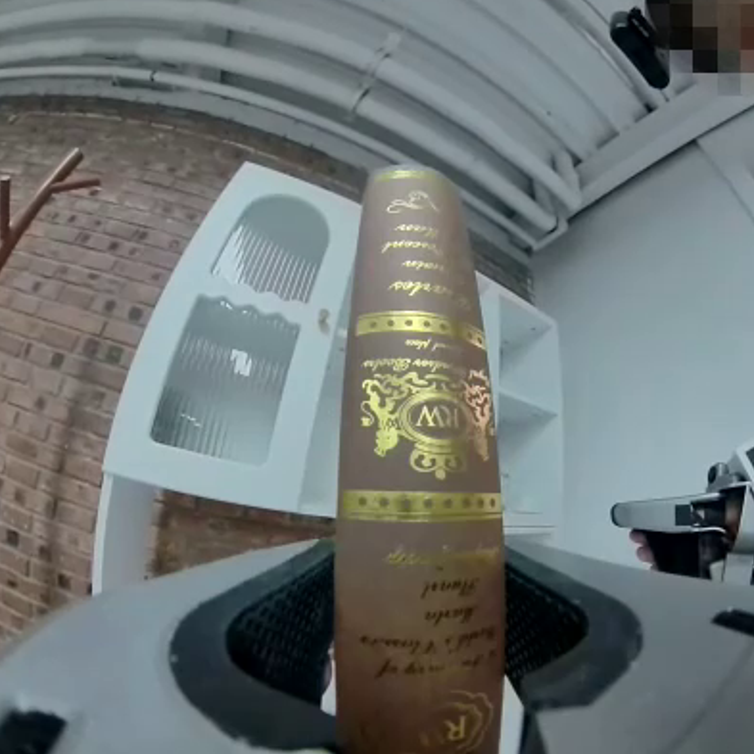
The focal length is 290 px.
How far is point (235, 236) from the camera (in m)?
0.449
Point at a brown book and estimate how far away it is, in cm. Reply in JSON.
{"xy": [415, 484], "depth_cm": 7.0}
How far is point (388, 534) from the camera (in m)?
0.067
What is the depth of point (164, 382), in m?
0.359
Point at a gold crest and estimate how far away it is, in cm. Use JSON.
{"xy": [419, 419], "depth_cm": 7.5}
